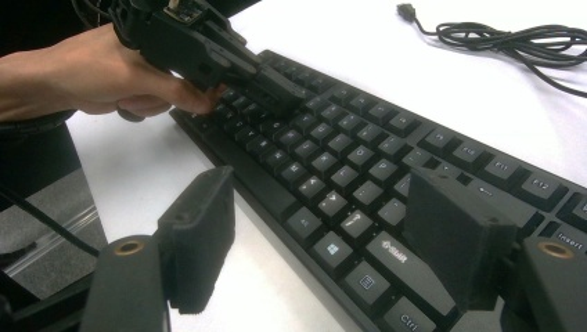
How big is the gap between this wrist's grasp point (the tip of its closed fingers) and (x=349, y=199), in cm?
7.2

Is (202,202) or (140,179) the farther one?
(140,179)

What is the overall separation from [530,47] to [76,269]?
1.318 m

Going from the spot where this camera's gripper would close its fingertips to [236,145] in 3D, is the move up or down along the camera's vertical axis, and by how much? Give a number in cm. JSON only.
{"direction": "up", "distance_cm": 2.5}

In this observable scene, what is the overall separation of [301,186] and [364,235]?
0.051 m

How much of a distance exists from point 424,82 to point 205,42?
0.608 ft

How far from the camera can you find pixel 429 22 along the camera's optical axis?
1.073ft

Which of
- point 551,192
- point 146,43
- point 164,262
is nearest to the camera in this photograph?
point 164,262

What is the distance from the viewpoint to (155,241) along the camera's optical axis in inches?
2.69

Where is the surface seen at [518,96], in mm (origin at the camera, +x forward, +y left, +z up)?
(226, -172, 54)

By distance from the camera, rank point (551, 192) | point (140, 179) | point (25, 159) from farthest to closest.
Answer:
point (25, 159) > point (140, 179) > point (551, 192)

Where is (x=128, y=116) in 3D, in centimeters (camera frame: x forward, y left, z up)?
(25.2, 13.8, 4.2)

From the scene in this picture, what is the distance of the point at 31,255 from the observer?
1087mm

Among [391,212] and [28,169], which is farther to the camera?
[28,169]

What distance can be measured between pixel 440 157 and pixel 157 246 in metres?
0.168

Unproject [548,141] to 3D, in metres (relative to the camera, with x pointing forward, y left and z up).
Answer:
(0.194, -0.167, 0.017)

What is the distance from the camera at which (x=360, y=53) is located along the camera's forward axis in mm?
319

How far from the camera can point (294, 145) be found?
218mm

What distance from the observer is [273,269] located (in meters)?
0.180

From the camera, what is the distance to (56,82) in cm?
20.8

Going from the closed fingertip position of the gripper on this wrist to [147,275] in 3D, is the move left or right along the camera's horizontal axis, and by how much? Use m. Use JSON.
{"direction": "left", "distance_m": 0.037}

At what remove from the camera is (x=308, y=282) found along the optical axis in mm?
170

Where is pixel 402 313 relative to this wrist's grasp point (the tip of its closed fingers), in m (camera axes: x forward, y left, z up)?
(0.019, -0.039, -0.056)

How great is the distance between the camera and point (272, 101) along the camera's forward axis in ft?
0.763

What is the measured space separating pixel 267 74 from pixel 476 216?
187 mm

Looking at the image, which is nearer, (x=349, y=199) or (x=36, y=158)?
(x=349, y=199)

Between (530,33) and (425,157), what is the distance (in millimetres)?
165
